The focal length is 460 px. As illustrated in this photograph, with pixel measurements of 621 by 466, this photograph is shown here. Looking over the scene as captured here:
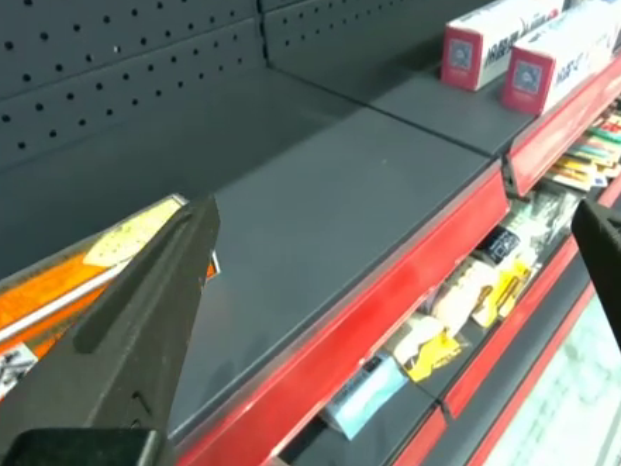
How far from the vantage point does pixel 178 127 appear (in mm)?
462

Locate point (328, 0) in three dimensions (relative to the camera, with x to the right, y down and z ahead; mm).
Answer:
(23, -294, 588)

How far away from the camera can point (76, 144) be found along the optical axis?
1.490 feet

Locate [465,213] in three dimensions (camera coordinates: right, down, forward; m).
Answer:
(0.117, -0.014, 0.341)

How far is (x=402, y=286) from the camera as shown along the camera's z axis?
306 mm

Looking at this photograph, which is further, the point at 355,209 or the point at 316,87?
the point at 316,87

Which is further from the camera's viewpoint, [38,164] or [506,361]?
[506,361]

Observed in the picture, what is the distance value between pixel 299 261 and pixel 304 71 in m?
0.31

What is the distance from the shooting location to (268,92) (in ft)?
1.65

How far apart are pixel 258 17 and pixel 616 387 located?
49.69 inches

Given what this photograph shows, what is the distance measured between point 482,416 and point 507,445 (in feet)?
0.50

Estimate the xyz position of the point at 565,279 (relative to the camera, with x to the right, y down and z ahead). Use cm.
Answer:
(71.8, 13.3, 123.6)

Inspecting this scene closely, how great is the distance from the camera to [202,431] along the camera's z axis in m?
0.23

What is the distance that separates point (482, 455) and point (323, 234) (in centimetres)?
89.2

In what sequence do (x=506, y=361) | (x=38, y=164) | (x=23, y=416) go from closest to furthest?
1. (x=23, y=416)
2. (x=38, y=164)
3. (x=506, y=361)

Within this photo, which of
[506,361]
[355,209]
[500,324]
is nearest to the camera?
[355,209]

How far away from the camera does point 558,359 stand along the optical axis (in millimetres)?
1221

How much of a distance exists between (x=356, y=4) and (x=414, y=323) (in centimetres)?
46.7

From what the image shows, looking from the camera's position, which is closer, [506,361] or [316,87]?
[316,87]

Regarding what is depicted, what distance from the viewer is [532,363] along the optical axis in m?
1.08

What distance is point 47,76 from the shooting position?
42.0 cm

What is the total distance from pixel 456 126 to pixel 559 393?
41.32 inches

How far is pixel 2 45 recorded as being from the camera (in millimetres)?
391
